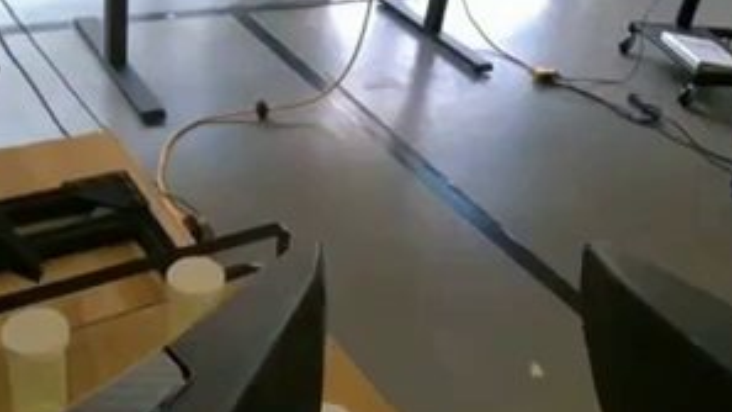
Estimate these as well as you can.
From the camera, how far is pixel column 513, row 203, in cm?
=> ~250.7 cm
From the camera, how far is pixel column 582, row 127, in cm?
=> ~301.0 cm
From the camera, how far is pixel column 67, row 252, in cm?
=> ~68.9 cm
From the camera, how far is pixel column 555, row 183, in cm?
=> ~264.1 cm
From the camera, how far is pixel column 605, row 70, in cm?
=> ~347.8 cm
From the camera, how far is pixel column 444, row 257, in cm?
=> ~222.8 cm
